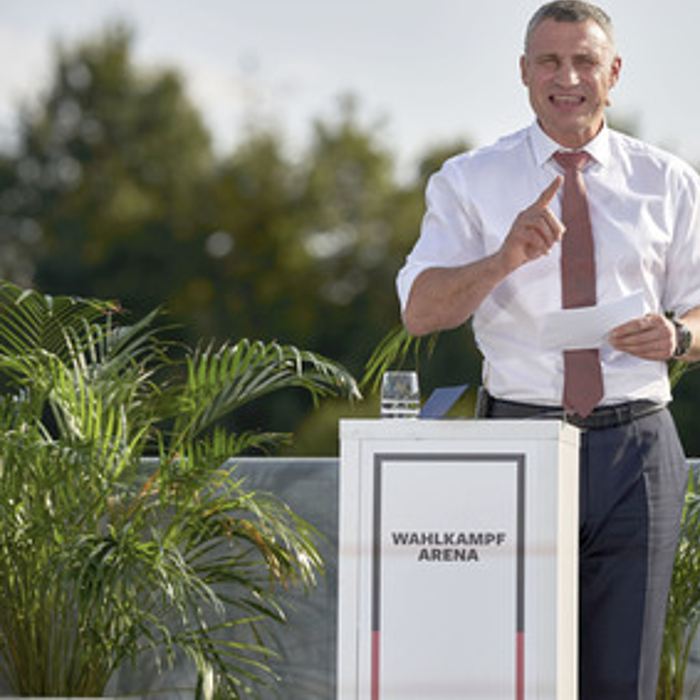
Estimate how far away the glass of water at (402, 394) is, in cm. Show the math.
Opposite edges: (400, 370), (400, 418)
True span ≈ 8.5 cm
Apparent span = 418 - 370 = 48 px
Focal length ≈ 4170 px
Distance from the camera = focal length · true span / apparent span = 4170 · 8.5 / 48 = 738.4 cm
